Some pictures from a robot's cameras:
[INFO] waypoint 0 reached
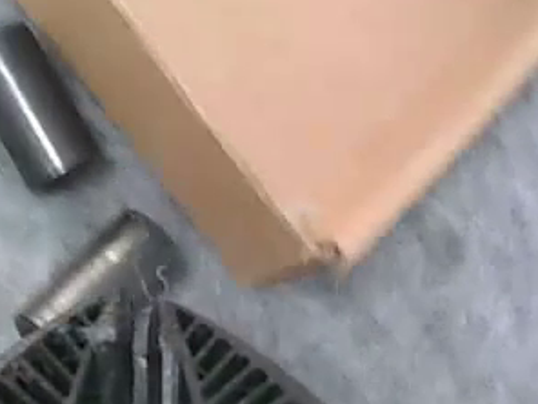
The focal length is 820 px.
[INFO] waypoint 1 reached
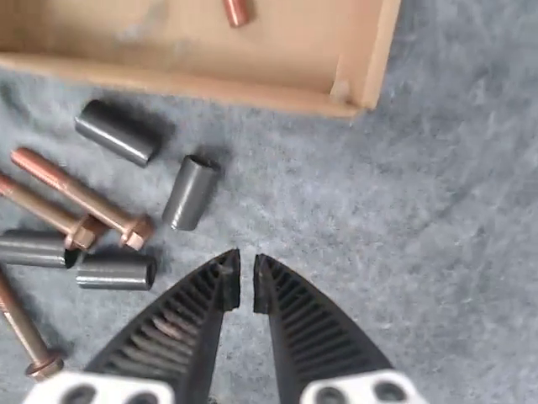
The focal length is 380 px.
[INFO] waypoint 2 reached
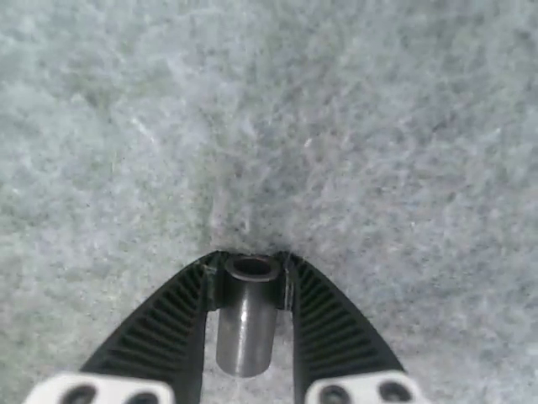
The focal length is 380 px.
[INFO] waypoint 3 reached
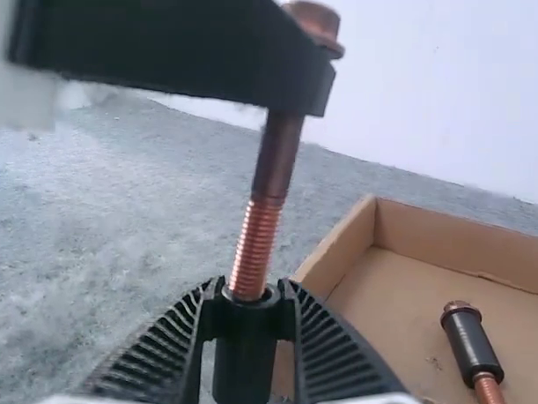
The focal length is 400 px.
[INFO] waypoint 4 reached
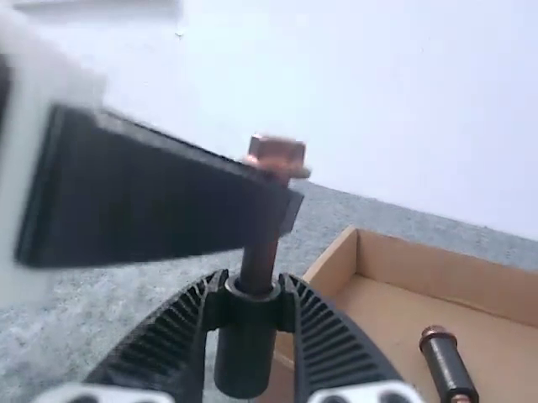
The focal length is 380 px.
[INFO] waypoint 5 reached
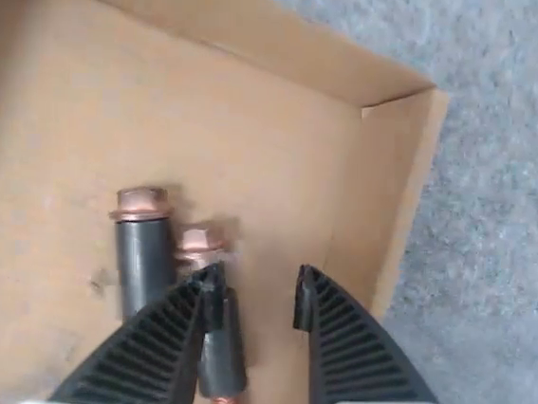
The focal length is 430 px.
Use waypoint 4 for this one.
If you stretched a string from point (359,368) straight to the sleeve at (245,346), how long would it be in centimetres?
~4.3 centimeters

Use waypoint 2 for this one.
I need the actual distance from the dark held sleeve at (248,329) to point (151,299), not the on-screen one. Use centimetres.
~3.0 centimeters

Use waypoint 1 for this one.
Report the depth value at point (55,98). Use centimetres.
~18.0 centimeters

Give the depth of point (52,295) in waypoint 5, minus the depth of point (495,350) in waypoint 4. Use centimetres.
-7.7 centimeters

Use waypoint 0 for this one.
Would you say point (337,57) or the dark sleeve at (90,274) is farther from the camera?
Point (337,57)

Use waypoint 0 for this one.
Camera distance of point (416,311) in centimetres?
~21.6 centimeters

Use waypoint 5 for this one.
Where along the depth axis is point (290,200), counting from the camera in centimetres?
~16.4 centimeters

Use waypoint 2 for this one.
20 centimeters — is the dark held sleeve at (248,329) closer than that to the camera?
Yep

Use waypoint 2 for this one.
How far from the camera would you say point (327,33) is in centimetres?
~10.0 centimeters

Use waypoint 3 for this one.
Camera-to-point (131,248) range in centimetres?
~26.8 centimeters

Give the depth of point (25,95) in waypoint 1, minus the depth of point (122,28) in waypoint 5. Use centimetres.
3.1 centimeters

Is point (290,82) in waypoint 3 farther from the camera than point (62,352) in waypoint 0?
Nope

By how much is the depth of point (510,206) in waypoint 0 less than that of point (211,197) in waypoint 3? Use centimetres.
10.7 centimeters

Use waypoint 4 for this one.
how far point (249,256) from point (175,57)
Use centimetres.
~55.0 centimeters

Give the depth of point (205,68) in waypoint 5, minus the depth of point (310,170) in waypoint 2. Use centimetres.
4.4 centimeters

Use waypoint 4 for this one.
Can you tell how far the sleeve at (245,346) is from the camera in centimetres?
~11.3 centimeters

